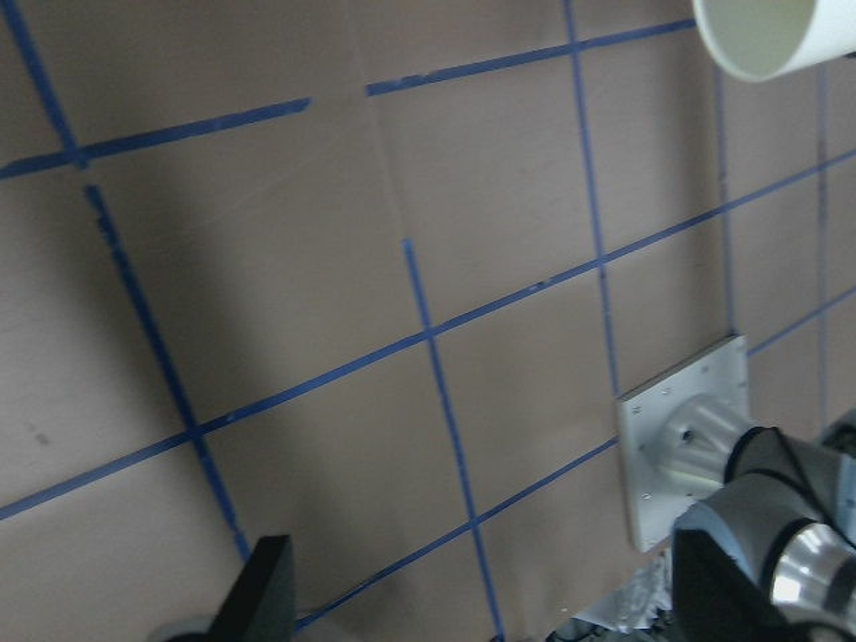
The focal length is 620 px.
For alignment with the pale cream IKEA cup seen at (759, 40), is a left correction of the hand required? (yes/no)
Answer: no
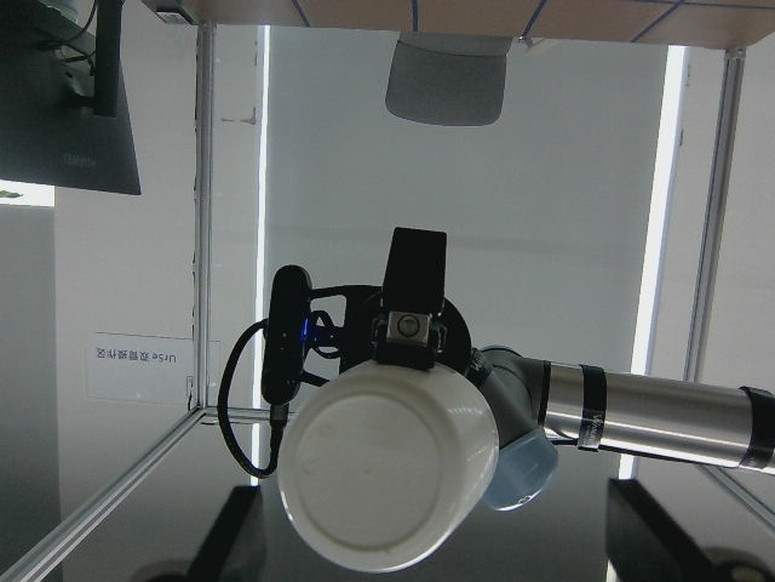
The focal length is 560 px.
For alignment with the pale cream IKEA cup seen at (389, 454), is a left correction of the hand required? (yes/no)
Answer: yes
